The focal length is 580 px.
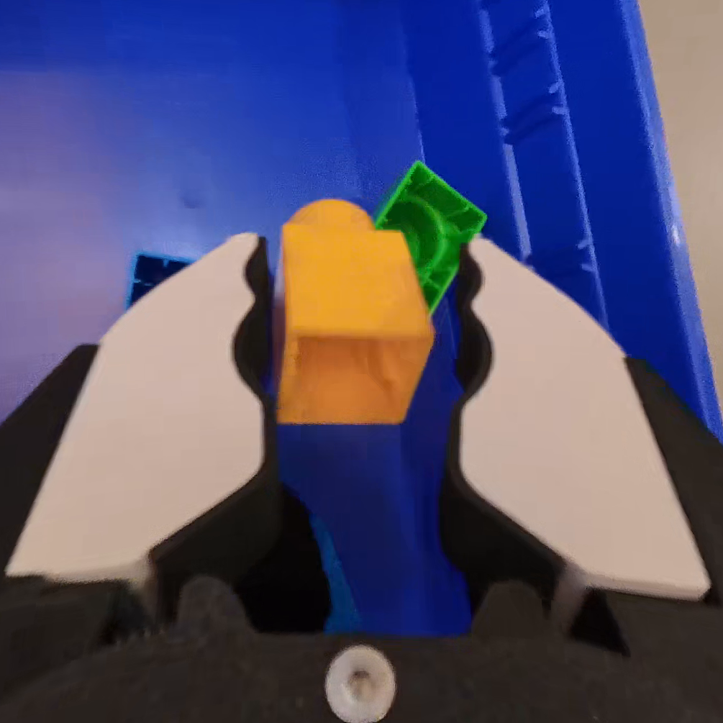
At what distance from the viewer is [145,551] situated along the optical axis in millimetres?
66

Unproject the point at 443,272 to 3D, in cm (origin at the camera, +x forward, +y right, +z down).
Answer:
(19.7, 2.9, -3.3)

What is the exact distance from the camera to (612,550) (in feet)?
0.222

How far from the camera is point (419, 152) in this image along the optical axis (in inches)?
8.86

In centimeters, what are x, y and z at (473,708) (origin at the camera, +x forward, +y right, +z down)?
(5.2, 0.9, 2.8)

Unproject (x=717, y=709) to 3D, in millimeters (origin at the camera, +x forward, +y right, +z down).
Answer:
(56, 32, 30)

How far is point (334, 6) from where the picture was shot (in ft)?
0.701

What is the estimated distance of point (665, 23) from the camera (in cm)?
27.0

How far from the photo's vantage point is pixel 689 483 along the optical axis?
75 millimetres

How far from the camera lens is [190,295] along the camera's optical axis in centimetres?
10.3

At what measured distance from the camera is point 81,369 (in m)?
0.088

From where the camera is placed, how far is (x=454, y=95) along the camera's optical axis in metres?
0.201
